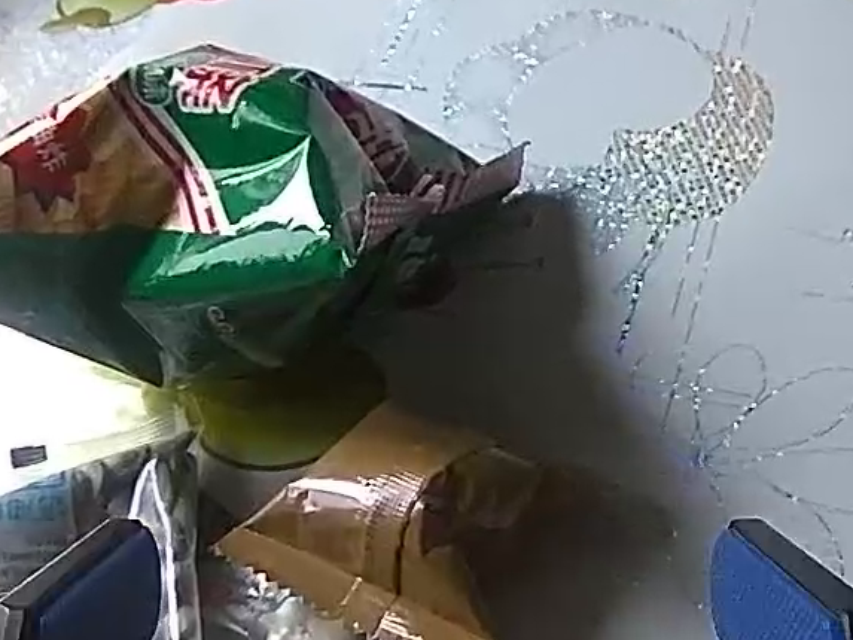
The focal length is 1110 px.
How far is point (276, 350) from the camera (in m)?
0.239
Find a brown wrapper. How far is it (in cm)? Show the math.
Location: (369, 530)
Endpoints: (345, 621), (453, 429)
Apparent size = sqrt((453 - 345)^2 + (621 - 429)^2) = 220 px
True size ≈ 4.5 cm
Distance = focal length * true size / apparent size = 1110 * 4.5 / 220 = 22.7 cm
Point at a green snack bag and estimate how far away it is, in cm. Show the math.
Location: (195, 215)
Endpoints: (124, 71), (292, 359)
Apparent size = sqrt((292 - 124)^2 + (359 - 71)^2) = 333 px
True size ≈ 7.6 cm
Distance = focal length * true size / apparent size = 1110 * 7.6 / 333 = 25.3 cm
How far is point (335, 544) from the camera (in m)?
0.218
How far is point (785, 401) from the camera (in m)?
0.245
